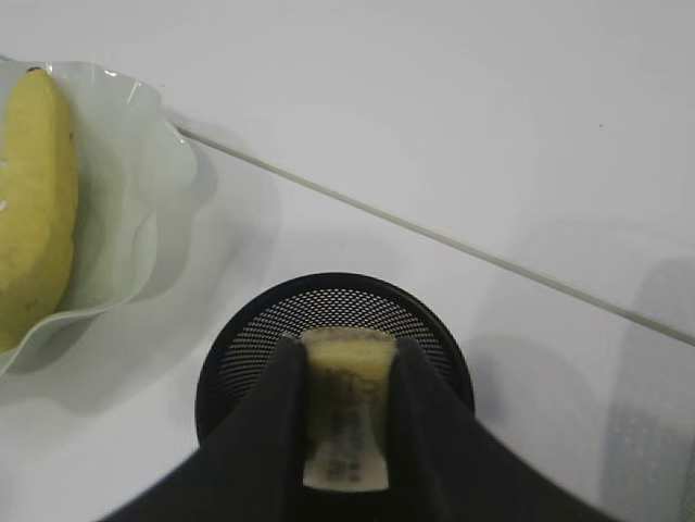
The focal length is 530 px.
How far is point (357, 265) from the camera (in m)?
0.314
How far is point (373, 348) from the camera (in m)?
0.107
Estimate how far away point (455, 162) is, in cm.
36.4
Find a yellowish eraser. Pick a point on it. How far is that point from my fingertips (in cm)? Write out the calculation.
Where the fingertips would meet: at (344, 352), depth ≈ 12.1 cm
Yellowish eraser: at (348, 408), depth ≈ 10.7 cm
Ahead = object depth − fingertip depth = 10.7 − 12.1 = -1.4 cm
Right of the fingertips ≈ 0.1 cm
Down from the fingertips ≈ 0.8 cm
Distance = √(ahead² + right² + down²) = √((-1.4)² + 0.1² + 0.8²) = 1.6 cm
